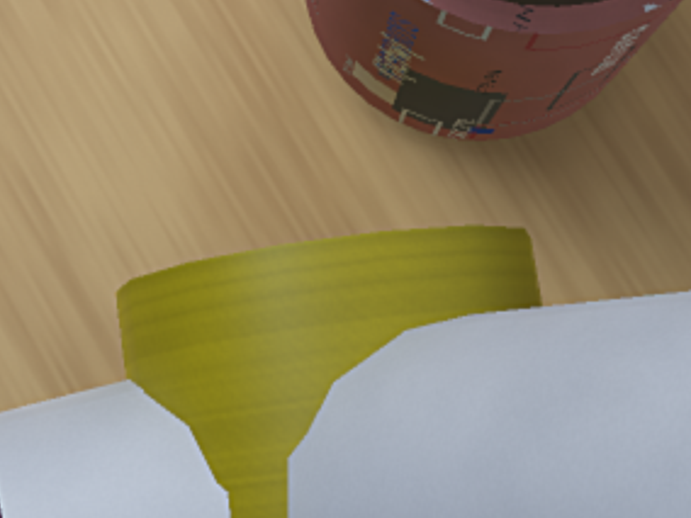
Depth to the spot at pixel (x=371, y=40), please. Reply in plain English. Roughly 15.4 in from the viewpoint.
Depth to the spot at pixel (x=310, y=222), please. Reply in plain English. Roughly 17.6 in from the viewpoint.
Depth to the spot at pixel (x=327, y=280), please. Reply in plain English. Roughly 13.0 in from the viewpoint.
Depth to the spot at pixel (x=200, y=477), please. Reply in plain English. Roughly 13.1 in from the viewpoint.
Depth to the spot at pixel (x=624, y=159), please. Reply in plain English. Roughly 17.8 in from the viewpoint.
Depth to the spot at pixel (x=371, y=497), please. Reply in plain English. Roughly 12.0 in from the viewpoint.
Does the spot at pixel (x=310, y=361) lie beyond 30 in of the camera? Nope.
